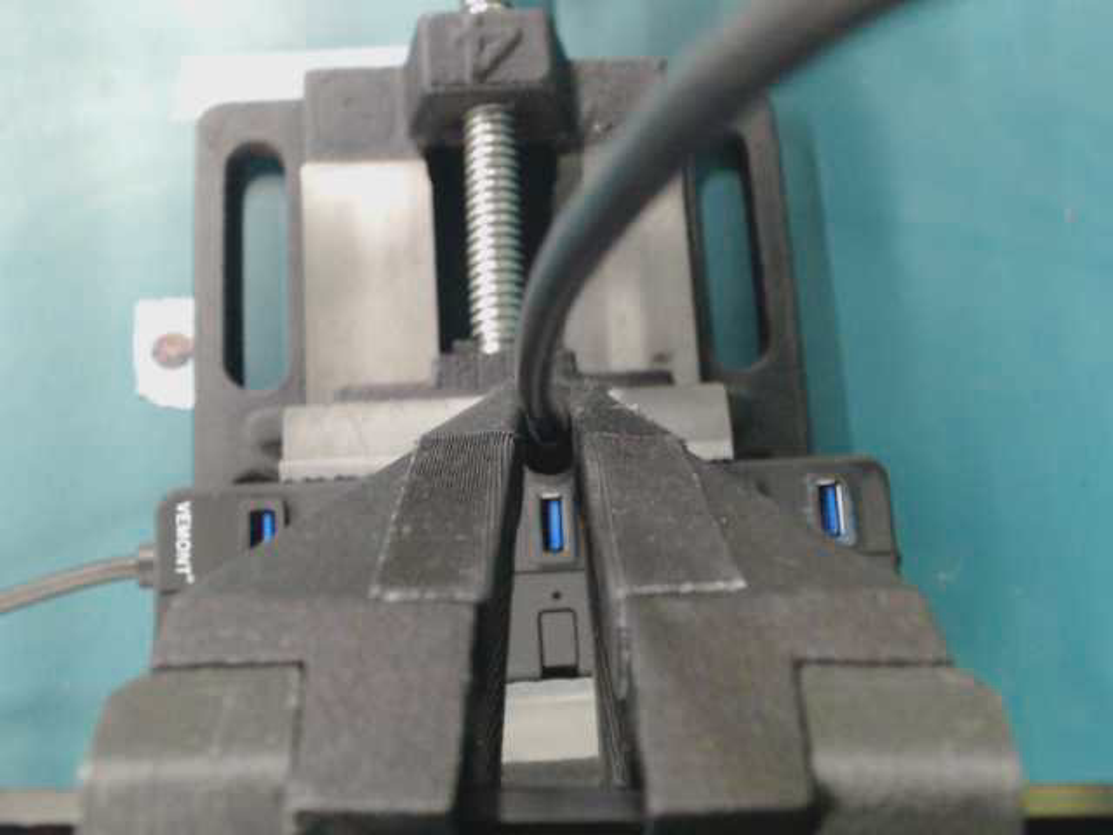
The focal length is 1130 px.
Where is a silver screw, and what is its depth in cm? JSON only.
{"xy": [496, 268], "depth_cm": 27.1}
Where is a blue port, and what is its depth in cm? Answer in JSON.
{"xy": [550, 505], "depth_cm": 24.9}
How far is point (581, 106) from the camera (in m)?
0.30
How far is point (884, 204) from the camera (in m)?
0.33
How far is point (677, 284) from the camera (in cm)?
28.8
